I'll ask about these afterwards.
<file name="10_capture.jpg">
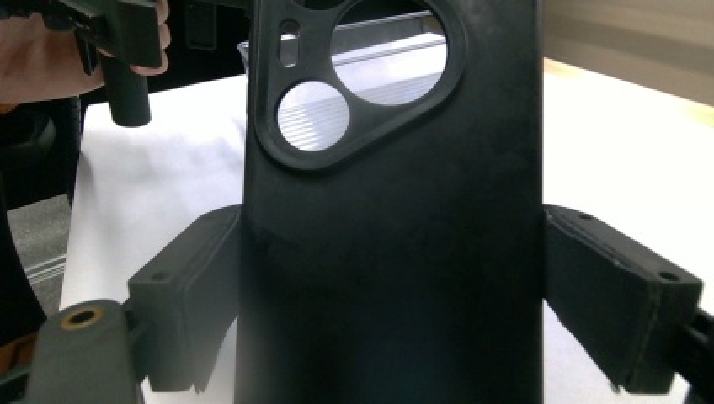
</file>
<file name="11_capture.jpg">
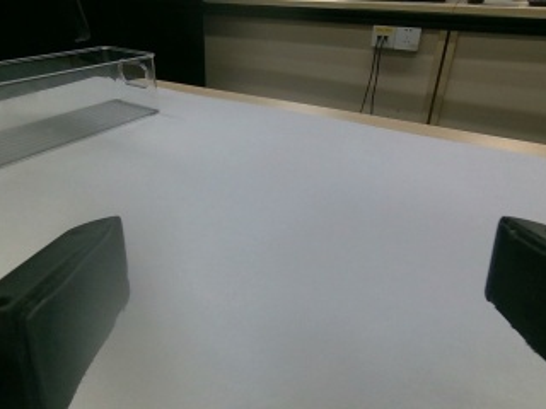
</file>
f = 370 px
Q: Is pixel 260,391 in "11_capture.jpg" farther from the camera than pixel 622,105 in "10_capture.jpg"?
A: Nope
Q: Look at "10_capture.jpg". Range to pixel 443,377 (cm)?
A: 7.6 cm
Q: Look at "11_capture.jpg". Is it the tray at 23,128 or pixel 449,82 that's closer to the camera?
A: The tray at 23,128
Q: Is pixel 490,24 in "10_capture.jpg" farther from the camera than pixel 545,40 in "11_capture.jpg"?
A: Nope
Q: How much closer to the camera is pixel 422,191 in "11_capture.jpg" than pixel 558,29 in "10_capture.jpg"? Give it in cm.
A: 115.8 cm
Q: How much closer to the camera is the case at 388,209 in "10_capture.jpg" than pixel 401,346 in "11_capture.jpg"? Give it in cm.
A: 9.9 cm
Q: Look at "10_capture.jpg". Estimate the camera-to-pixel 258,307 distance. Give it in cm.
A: 8.5 cm
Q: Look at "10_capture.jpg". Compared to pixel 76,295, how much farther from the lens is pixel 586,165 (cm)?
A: 7.1 cm
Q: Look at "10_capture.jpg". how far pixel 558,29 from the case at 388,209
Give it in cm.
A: 174.7 cm
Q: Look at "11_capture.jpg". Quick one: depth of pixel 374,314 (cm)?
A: 19.9 cm
